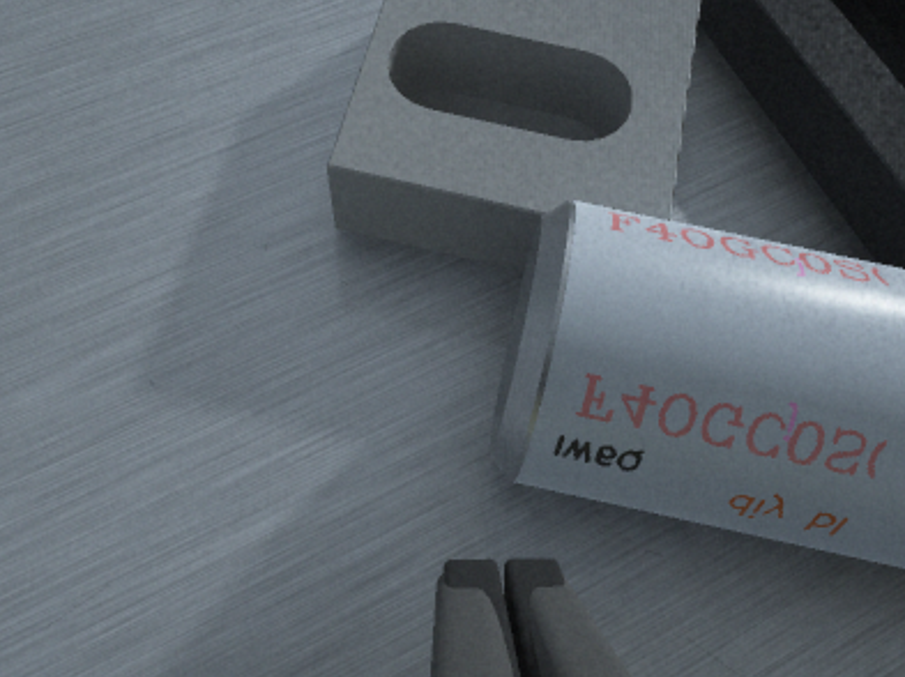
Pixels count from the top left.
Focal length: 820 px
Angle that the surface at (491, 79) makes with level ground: 90 deg
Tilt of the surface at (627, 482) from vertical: 17 deg
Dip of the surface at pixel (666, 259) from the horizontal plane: 18 deg
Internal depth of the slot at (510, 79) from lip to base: 0.02 m
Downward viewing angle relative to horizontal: 68 deg
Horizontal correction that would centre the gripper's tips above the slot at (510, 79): 0.11 m
